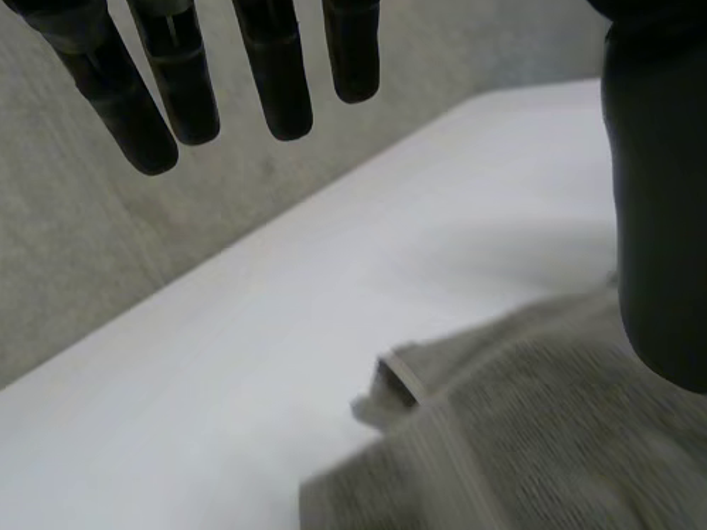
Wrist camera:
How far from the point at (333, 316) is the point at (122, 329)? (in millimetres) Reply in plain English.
The point at (122, 329) and the point at (333, 316) sit about 315 mm from each other.

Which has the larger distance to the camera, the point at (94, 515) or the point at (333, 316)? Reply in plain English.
Of the point at (94, 515) and the point at (333, 316), the more remote from the camera is the point at (333, 316).

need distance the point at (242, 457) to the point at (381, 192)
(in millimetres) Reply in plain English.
The actual distance between the point at (242, 457) and the point at (381, 192) is close to 447 mm.

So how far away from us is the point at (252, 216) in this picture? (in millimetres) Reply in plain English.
The point at (252, 216) appears at a camera distance of 804 mm.

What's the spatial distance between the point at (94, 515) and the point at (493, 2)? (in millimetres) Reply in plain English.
The direct distance between the point at (94, 515) and the point at (493, 2) works out to 1005 mm.

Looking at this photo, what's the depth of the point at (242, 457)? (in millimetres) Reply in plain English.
The estimated depth of the point at (242, 457) from the camera is 372 mm.

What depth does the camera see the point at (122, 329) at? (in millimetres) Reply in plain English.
The estimated depth of the point at (122, 329) from the camera is 668 mm.

